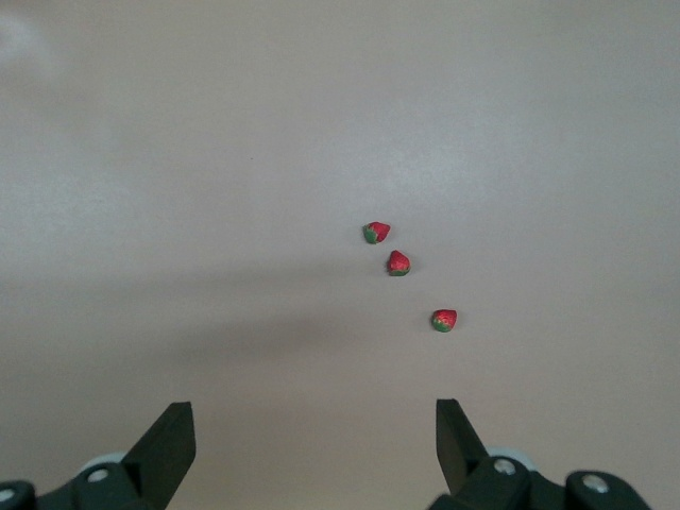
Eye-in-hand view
How far is the surface at <151, 103> from where the picture was taken?
=> roughly 594 mm
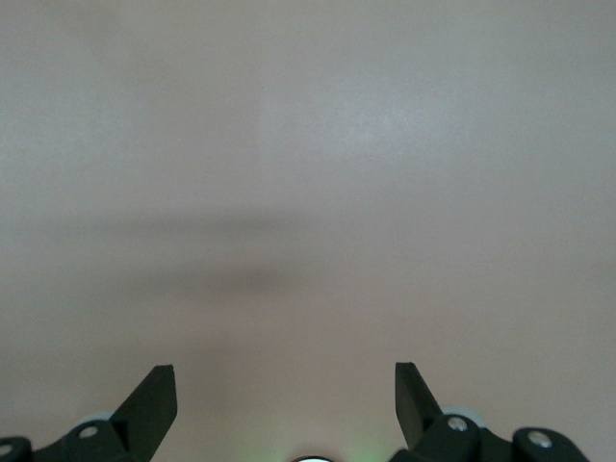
How far is the surface at <136, 64> from where the picture was taken?
=> roughly 582 mm
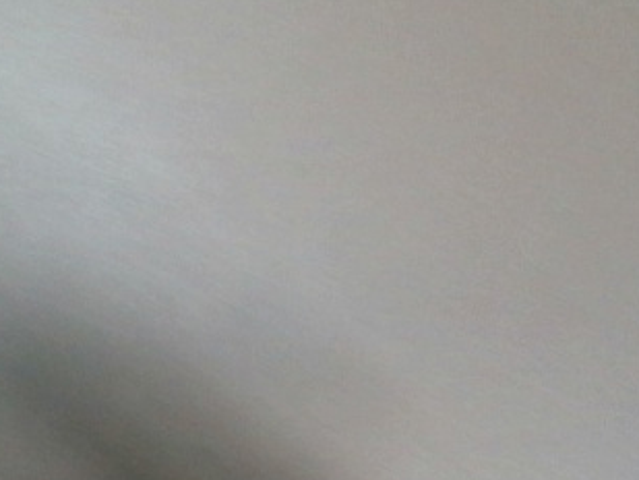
How far is the surface at <274, 460> from where the picture was taken?
=> roughly 229 mm
